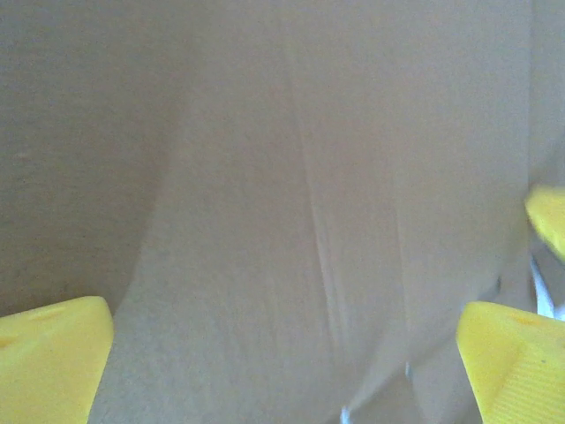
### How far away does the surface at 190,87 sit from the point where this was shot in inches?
About 4.1 inches

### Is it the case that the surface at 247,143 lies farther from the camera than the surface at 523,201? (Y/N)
N

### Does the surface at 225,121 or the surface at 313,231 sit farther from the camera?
The surface at 313,231

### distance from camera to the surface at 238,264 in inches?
About 4.7 inches

